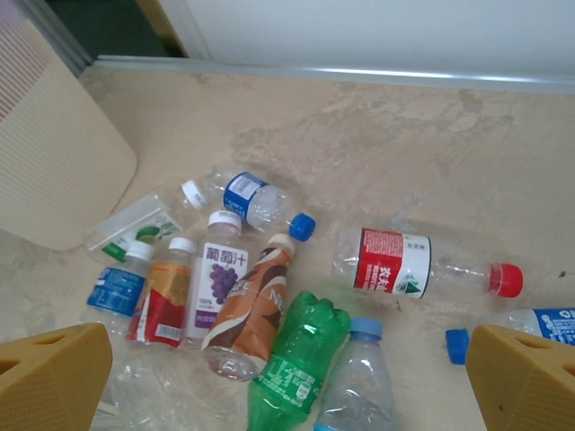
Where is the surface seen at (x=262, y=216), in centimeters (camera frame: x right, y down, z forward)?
(-2.6, 0.4, 41.7)

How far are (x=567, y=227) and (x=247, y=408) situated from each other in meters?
0.374

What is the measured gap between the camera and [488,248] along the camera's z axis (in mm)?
380

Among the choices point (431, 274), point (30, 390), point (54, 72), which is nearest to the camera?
point (30, 390)

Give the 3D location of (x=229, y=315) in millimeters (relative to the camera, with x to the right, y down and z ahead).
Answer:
(-50, 91, 315)

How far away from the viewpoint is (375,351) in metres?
0.331

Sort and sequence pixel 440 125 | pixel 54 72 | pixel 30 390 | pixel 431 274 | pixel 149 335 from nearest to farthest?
1. pixel 30 390
2. pixel 431 274
3. pixel 149 335
4. pixel 54 72
5. pixel 440 125

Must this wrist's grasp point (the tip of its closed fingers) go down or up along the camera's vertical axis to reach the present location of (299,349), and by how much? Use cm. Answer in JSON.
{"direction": "down", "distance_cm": 9.0}

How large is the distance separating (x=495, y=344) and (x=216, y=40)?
30.38 inches

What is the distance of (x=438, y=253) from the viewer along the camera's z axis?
0.377 m

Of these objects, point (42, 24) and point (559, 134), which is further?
point (42, 24)

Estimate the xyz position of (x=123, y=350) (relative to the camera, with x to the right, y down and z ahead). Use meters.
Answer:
(-0.177, 0.150, 0.385)

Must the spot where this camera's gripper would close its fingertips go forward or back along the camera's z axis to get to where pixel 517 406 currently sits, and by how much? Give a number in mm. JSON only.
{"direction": "back", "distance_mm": 19}

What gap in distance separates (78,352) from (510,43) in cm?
63.1

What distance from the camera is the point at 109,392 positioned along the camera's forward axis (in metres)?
0.373

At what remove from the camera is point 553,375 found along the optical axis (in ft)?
0.213

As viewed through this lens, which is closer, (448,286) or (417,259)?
(417,259)

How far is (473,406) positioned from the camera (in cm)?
31.5

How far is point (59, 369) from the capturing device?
0.076 metres

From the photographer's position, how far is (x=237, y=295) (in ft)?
1.092

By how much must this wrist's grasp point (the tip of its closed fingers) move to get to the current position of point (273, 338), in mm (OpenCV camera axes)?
(-12, 81, 233)

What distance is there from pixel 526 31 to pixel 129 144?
0.632 metres

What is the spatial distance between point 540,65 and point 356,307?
0.456 meters

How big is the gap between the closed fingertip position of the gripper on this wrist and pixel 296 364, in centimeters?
24.1

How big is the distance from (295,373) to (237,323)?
0.067m

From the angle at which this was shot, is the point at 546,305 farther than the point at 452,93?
No

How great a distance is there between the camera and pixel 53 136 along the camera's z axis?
412 millimetres
